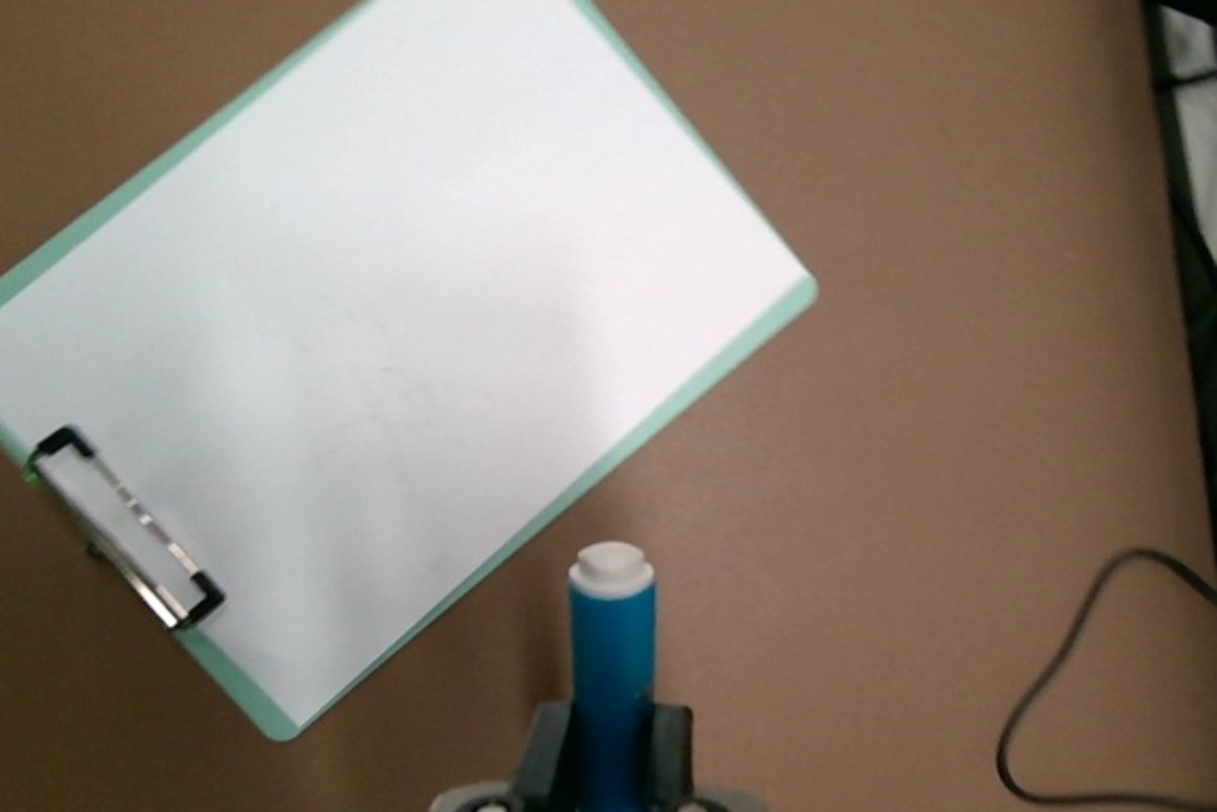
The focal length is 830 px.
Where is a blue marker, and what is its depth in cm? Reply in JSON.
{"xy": [612, 574], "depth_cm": 14.9}
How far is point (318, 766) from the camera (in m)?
0.352
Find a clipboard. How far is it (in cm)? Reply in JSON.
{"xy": [433, 275], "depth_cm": 35.4}
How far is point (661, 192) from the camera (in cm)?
36.5
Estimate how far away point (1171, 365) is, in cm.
39.0
